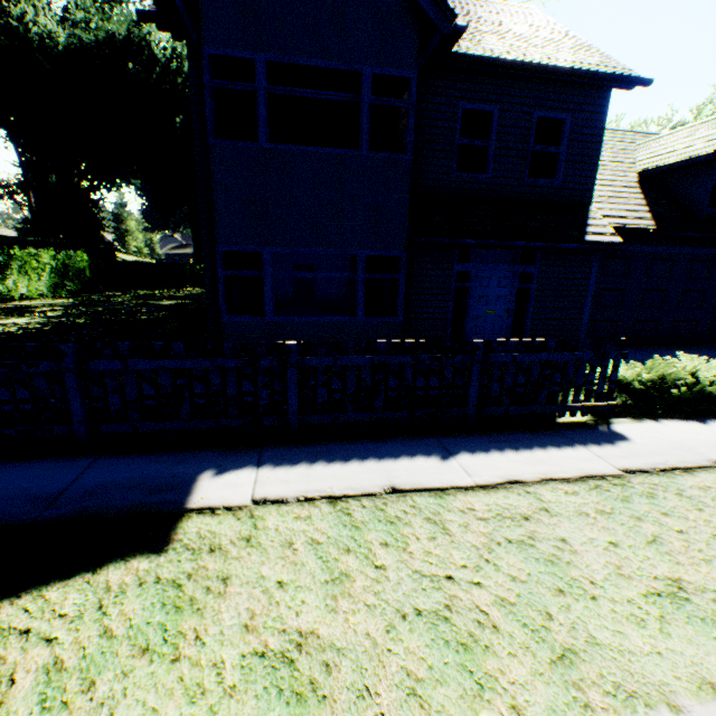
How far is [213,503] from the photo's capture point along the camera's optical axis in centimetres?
330

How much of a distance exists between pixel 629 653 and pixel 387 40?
31.0ft

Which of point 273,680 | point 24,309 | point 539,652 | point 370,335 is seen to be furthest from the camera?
point 24,309

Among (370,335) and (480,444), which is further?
(370,335)

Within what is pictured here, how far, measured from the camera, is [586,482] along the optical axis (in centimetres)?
378

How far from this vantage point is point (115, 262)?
27844 millimetres

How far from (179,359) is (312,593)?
3058 millimetres

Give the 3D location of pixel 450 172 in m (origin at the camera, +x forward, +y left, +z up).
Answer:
(9.00, -2.32, 4.65)

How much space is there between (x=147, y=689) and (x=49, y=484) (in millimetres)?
2580

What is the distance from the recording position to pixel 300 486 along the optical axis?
360 cm

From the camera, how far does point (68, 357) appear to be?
4.04 meters

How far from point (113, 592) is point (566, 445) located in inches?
191

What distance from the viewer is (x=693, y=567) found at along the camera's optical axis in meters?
2.72

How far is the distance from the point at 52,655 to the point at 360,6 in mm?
9846

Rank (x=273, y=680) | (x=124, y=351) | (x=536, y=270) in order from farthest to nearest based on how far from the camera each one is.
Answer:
(x=536, y=270) → (x=124, y=351) → (x=273, y=680)

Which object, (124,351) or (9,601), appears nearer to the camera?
(9,601)

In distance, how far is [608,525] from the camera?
315 cm

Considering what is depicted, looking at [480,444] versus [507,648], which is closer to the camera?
[507,648]

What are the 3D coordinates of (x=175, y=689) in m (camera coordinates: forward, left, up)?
(1.86, 0.95, -1.73)

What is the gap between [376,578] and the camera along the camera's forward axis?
2.55 meters

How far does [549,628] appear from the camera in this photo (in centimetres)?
223

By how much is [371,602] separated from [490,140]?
10.2m

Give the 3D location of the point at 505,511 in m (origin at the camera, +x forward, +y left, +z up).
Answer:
(3.29, -1.35, -1.41)
